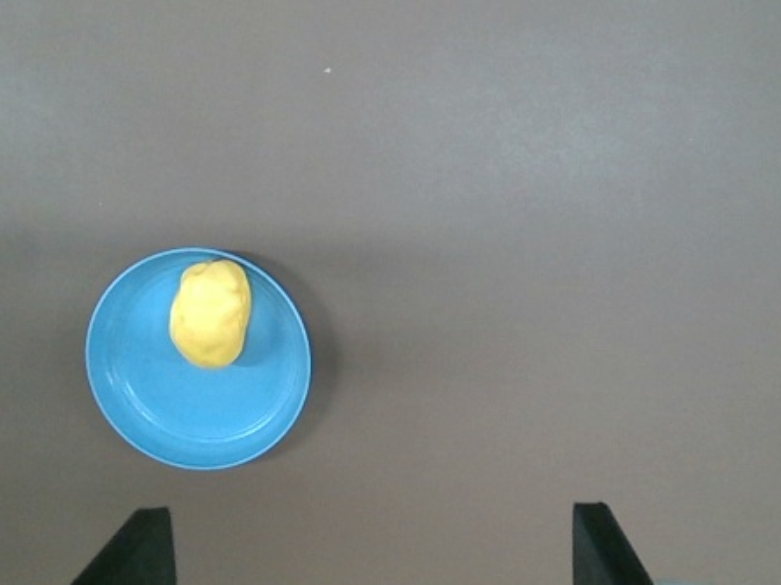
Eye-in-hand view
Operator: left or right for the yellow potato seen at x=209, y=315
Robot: left
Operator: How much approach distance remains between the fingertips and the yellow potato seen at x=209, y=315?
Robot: 15.2 in
